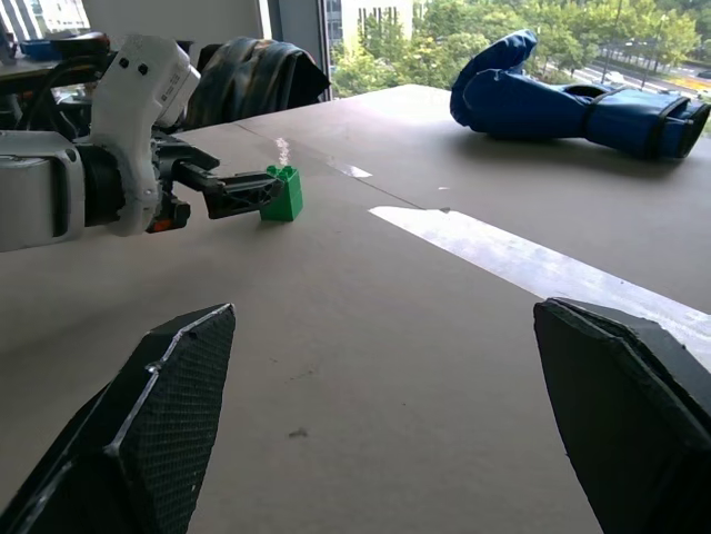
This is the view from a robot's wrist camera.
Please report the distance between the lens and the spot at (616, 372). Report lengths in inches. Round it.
About 3in.
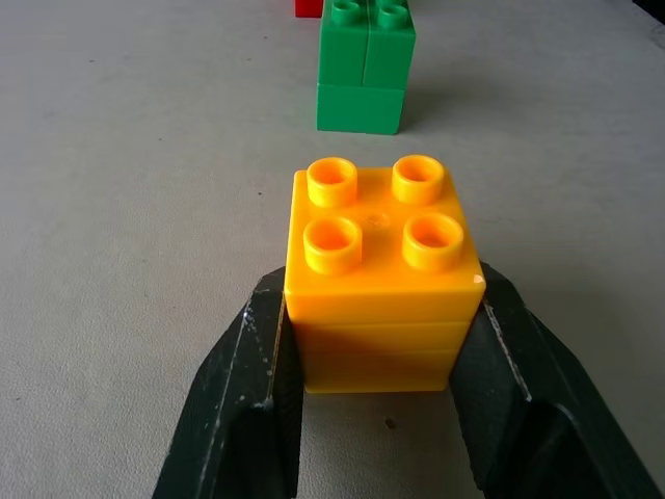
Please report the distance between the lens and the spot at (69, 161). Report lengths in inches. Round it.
About 6in.
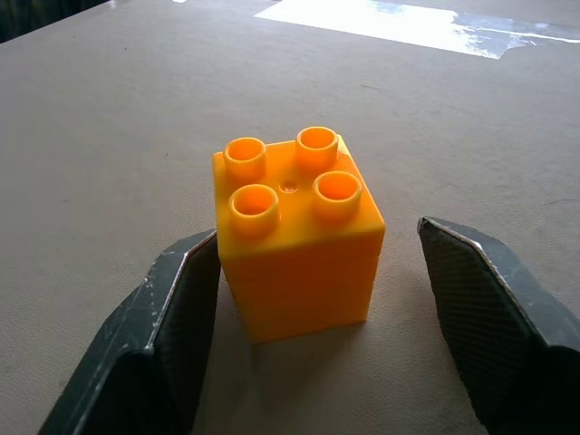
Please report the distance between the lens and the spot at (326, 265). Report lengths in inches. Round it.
About 3in.
